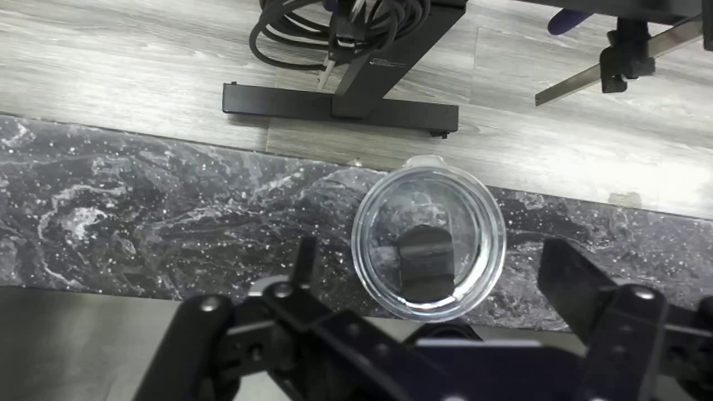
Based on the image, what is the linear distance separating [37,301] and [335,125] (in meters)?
0.853

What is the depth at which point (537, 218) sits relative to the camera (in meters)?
0.258

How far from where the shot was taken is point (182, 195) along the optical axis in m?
0.217

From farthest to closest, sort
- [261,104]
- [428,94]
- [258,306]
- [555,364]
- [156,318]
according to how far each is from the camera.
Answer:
[428,94]
[261,104]
[156,318]
[258,306]
[555,364]

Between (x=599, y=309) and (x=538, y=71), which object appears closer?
(x=599, y=309)

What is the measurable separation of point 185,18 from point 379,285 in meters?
1.064

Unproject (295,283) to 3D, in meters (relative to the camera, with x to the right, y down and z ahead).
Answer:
(-0.018, 0.024, 0.121)

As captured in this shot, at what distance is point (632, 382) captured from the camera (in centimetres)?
7.4

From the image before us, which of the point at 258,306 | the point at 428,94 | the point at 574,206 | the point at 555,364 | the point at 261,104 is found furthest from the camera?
the point at 428,94

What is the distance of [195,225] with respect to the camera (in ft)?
0.713

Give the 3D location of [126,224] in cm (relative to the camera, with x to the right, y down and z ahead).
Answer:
(-11.9, 1.1, 21.1)

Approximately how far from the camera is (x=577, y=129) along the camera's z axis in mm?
1248

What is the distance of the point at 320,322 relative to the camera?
0.306 feet

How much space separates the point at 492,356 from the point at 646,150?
4.929 feet

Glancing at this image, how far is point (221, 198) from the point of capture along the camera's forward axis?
220 millimetres

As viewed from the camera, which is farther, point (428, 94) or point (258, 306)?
point (428, 94)

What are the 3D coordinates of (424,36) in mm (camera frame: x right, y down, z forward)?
(92, -224, 550)

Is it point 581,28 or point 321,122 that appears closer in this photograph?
point 321,122

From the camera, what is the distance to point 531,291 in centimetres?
25.5

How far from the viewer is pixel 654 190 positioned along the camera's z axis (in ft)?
4.265

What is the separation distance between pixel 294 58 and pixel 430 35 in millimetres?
604

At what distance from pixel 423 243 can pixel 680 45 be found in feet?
0.936

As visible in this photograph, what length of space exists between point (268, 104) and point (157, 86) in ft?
0.927
